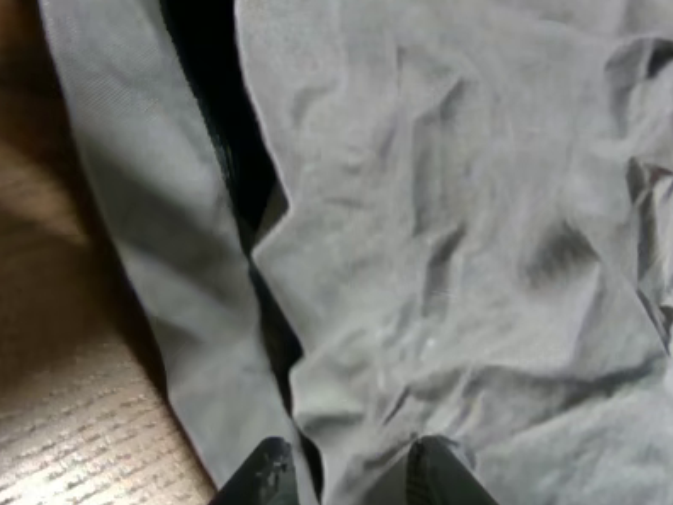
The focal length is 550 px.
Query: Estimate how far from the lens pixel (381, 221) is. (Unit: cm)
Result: 15.6 cm.
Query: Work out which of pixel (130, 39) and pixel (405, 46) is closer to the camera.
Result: Pixel (130, 39) is closer.
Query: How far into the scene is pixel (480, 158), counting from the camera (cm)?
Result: Depth: 18.4 cm.
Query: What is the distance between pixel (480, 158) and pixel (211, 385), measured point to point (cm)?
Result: Roughly 11.4 cm in a straight line.
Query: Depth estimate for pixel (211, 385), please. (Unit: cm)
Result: Estimated at 12.7 cm.
